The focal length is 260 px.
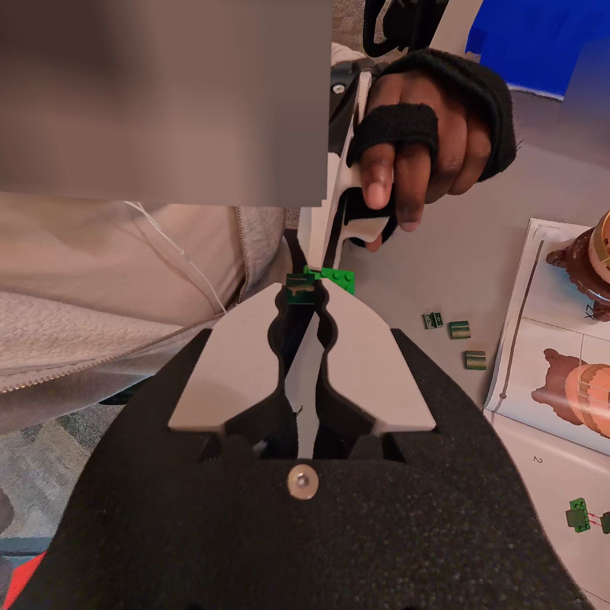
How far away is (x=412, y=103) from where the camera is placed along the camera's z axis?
0.453 ft

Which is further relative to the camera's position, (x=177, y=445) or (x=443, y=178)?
(x=443, y=178)

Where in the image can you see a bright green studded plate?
(338, 279)

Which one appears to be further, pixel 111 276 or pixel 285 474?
pixel 111 276

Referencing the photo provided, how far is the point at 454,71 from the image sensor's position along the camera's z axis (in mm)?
144

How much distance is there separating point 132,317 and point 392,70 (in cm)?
26.9

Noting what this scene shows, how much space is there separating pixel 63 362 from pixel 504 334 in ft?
1.194

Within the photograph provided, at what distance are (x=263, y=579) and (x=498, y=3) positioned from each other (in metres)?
0.444

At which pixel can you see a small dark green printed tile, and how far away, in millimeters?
(299, 289), 140 millimeters

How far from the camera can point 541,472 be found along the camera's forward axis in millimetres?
208

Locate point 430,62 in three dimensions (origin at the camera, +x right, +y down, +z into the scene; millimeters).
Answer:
(73, -141, 149)

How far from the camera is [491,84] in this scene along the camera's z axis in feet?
0.468

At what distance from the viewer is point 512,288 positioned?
0.827 ft

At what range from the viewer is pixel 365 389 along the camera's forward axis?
0.072m

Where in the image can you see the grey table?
[429, 264]

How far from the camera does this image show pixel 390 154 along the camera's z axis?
0.134m

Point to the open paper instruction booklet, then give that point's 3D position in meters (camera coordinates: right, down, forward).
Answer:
(561,379), at (0.215, 0.063, 0.215)

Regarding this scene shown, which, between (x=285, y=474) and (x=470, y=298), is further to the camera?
(x=470, y=298)

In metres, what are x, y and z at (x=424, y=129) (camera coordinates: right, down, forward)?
(0.063, -0.093, 0.135)

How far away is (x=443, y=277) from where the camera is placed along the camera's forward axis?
0.898 ft

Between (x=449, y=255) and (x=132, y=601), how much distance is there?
0.317 meters
